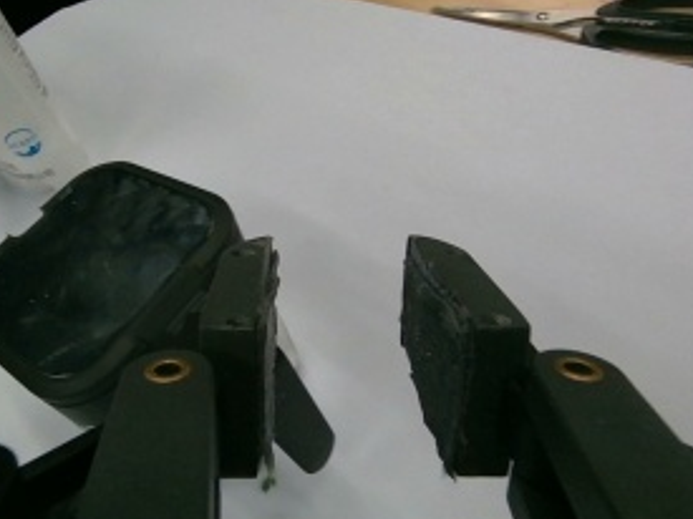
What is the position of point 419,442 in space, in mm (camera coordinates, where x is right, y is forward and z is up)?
(25, 192, -63)

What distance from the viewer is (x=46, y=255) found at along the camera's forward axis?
15.6 centimetres

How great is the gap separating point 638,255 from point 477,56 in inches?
6.45

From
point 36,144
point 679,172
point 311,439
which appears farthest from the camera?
point 36,144

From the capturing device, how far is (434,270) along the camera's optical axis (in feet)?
0.30

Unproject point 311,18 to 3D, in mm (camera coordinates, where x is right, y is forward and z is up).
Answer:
(-26, 399, 177)

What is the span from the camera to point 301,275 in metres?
0.25

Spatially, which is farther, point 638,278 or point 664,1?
point 664,1

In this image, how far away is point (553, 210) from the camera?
246mm

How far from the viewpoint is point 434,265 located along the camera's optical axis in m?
0.09

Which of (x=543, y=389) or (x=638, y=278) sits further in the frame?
(x=638, y=278)

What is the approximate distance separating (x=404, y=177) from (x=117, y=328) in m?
0.17

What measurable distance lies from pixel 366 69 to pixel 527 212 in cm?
15.3

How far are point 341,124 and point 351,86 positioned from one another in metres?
0.04

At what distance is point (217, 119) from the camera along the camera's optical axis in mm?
337

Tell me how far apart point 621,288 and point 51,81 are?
42.1 centimetres

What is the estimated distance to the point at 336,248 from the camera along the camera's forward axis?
0.25 m

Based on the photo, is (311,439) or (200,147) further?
(200,147)

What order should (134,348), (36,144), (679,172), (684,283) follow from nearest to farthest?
(134,348)
(684,283)
(679,172)
(36,144)

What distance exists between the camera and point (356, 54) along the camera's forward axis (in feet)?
1.17

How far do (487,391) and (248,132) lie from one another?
0.28 meters

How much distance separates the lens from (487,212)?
25.2 centimetres

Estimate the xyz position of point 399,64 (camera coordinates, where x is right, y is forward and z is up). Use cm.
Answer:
(3.2, 34.1, 12.1)
